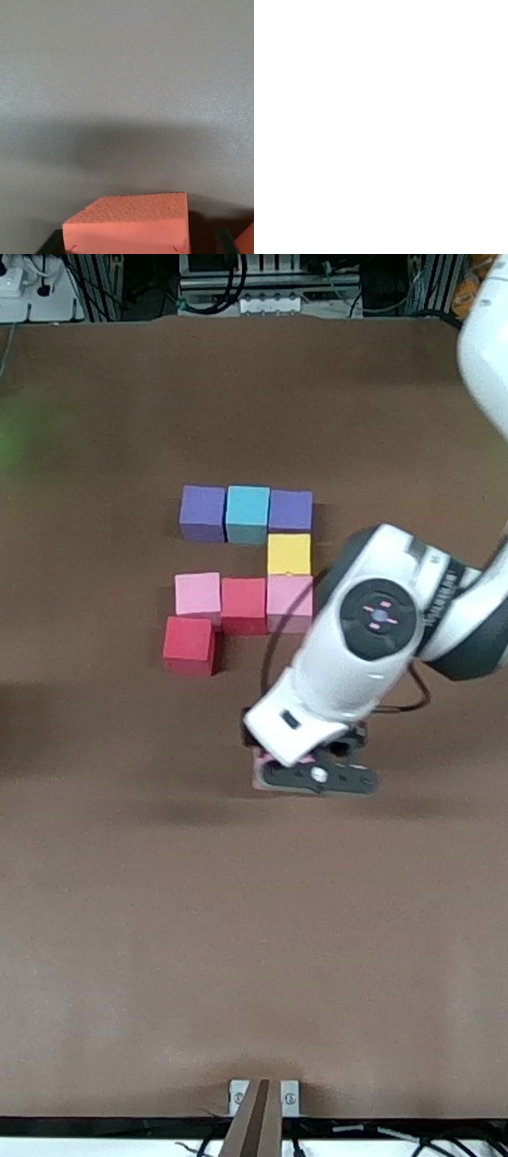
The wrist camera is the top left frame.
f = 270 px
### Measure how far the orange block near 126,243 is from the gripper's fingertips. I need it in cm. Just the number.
4.5

